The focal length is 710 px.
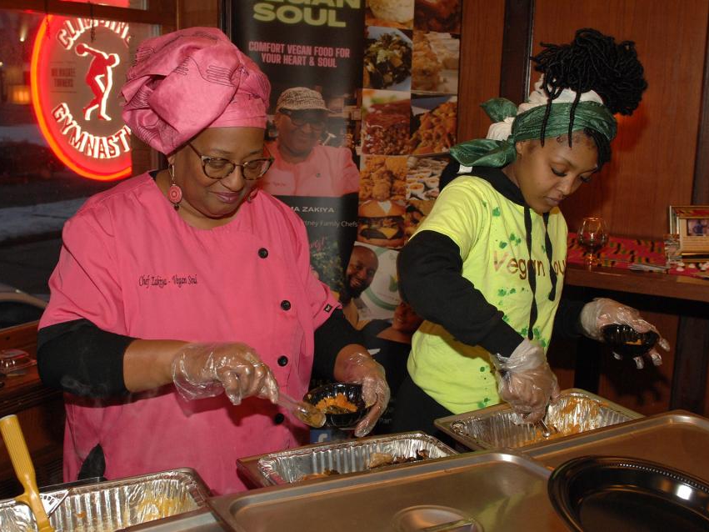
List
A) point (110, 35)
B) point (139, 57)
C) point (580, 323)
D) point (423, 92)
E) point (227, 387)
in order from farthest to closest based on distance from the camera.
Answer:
point (423, 92)
point (110, 35)
point (580, 323)
point (139, 57)
point (227, 387)

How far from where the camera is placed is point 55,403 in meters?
2.59

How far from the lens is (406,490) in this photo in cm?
117

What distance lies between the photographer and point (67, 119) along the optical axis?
2777 millimetres

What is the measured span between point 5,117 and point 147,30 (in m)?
0.62

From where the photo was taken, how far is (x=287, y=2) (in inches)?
113

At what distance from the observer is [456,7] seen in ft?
11.0

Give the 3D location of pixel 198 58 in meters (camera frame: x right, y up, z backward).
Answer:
(-0.32, 0.43, -1.47)

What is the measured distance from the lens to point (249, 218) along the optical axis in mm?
1710

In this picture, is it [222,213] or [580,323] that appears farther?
[580,323]

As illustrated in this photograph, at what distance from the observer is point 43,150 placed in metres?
2.78

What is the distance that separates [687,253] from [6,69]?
2.82 meters

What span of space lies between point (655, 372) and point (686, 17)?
174 centimetres

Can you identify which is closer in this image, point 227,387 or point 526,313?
point 227,387

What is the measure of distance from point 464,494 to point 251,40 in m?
2.22

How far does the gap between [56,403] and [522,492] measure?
1963mm

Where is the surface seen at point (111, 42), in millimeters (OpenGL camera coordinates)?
(-937, 862, -2744)

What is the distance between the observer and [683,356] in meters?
3.47

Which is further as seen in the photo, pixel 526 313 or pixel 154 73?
pixel 526 313

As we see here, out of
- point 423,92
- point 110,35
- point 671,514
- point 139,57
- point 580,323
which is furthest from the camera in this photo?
point 423,92

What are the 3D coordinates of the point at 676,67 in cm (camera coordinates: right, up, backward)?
(153, 94, -332)

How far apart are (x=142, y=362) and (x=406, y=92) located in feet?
7.14

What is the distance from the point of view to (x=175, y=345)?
4.61 ft
